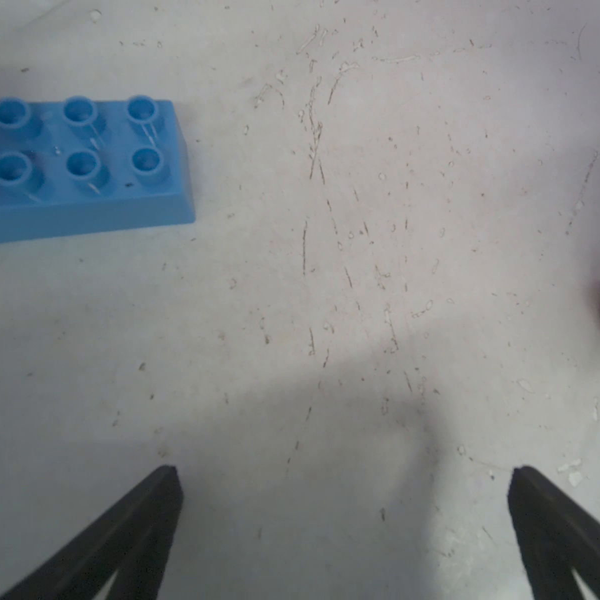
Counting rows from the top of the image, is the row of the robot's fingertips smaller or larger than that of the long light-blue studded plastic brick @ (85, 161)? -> larger
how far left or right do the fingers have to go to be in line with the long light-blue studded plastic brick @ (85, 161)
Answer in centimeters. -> 7 cm to the left
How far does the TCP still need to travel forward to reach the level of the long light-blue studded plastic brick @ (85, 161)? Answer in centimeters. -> 4 cm
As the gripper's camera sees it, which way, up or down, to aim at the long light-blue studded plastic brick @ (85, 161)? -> up
